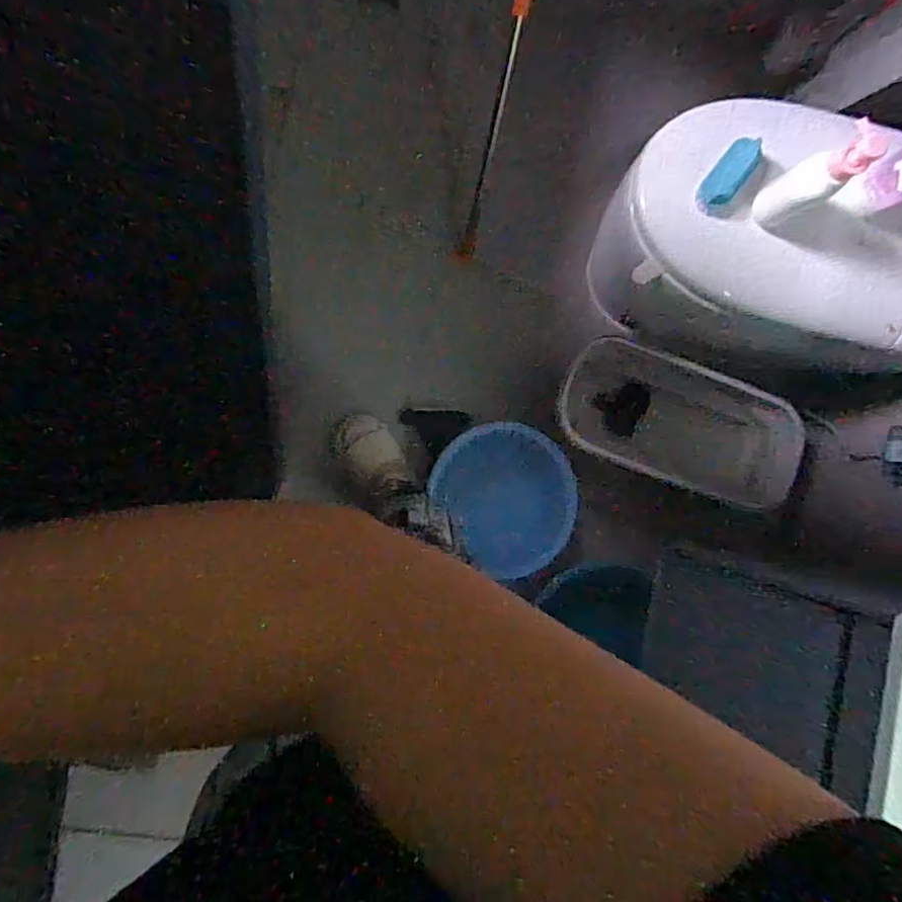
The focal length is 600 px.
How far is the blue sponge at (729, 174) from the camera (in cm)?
99.2
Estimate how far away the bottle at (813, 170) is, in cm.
92.0
